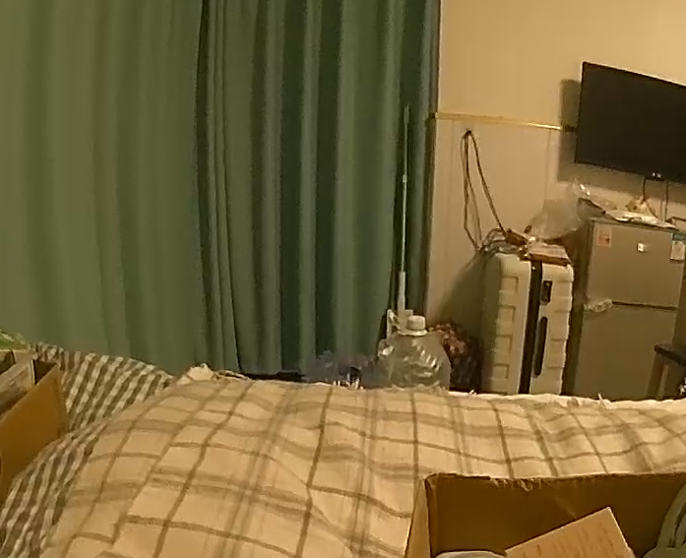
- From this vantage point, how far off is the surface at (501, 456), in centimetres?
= 56
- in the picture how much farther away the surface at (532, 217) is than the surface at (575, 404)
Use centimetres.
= 174
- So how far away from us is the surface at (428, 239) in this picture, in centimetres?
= 250
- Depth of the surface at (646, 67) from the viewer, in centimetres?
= 229
